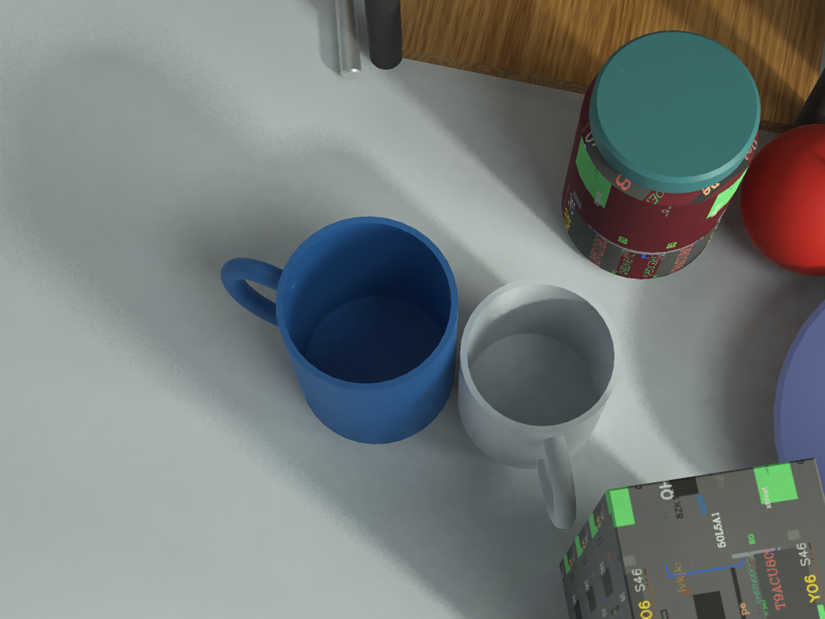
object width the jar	8 cm.
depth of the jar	60 cm.
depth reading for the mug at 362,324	71 cm.
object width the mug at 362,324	8 cm.
